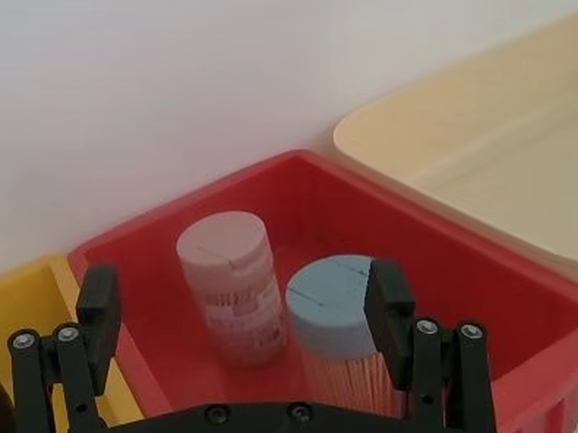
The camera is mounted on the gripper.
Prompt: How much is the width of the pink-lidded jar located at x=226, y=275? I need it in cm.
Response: 4.5 cm

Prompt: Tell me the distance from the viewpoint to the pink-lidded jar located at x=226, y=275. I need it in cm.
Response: 29.8 cm

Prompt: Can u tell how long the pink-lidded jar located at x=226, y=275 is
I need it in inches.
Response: 3.5 in

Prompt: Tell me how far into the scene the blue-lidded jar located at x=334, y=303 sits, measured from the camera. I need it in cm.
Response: 24.7 cm

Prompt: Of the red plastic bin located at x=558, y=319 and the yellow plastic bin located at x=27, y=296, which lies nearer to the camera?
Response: the red plastic bin

